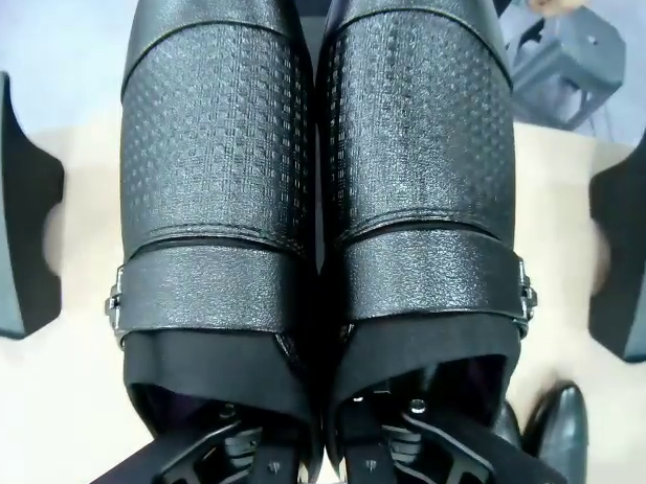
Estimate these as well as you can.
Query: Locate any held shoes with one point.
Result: (217, 148)
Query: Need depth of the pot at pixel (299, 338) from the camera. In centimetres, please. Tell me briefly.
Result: There isn't a pot in this view.
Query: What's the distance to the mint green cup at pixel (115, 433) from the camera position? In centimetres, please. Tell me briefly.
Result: I'd need a view that shows the mint green cup, and this one doesn't.
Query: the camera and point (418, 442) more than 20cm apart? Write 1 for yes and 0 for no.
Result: 0
